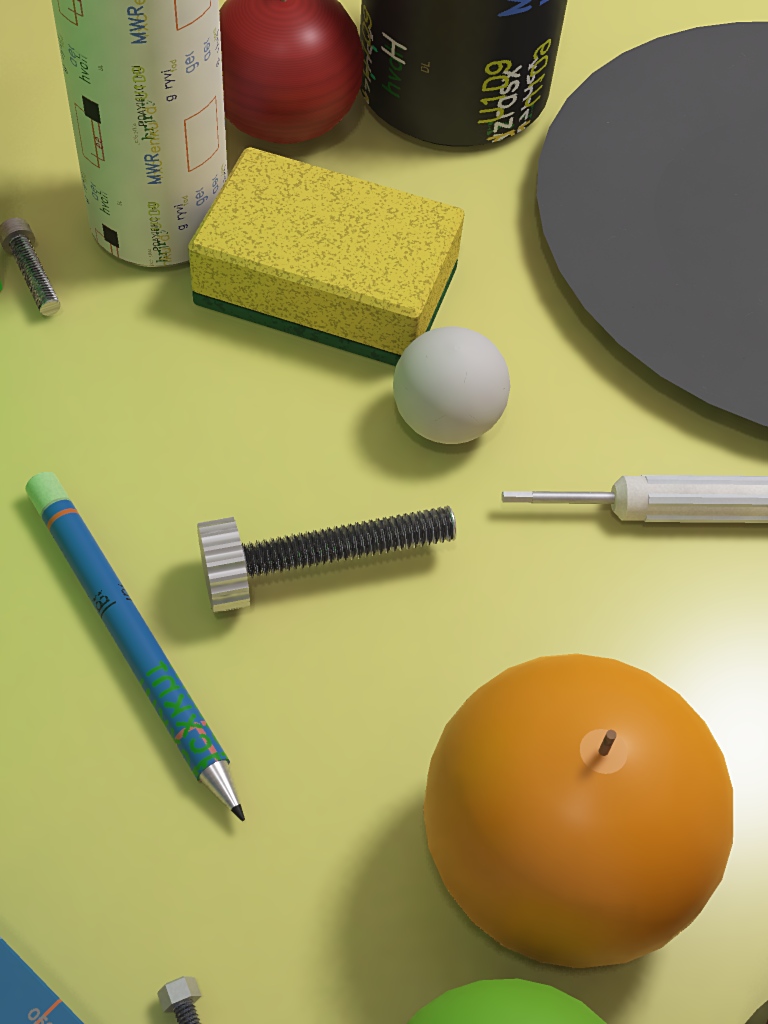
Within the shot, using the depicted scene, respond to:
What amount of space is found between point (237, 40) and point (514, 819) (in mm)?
319

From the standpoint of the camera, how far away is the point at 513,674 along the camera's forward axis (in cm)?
37.2

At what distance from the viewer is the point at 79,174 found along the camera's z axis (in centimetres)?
54.9

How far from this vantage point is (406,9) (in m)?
0.516

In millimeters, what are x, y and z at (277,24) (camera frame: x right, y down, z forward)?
(-39, -180, 518)

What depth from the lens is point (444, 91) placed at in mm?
539

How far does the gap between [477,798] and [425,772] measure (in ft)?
0.238

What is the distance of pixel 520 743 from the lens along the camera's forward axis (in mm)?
351

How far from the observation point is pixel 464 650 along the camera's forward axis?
1.460ft

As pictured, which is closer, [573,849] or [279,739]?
[573,849]

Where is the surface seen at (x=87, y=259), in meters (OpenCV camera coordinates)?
(-0.111, -0.095, 0.525)

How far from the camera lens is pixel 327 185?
0.509 m

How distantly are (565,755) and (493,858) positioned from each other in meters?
0.031

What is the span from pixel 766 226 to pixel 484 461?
16.2cm

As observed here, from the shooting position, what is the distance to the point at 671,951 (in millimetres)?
397

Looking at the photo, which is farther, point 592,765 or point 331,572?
point 331,572

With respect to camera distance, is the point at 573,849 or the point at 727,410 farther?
the point at 727,410
